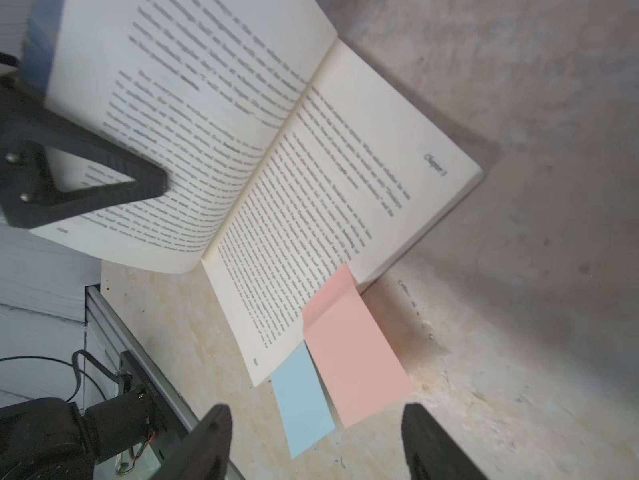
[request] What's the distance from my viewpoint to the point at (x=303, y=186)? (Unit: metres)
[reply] 0.191 metres
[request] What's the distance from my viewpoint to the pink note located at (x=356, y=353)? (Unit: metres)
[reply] 0.151 metres
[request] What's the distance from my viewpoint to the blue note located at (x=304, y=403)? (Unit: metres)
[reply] 0.186 metres
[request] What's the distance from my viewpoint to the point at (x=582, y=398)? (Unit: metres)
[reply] 0.110 metres
